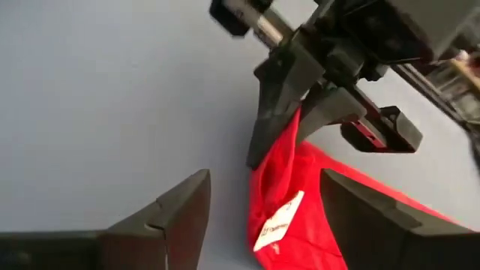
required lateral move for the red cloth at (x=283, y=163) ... Right
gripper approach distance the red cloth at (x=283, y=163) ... 1.0 in
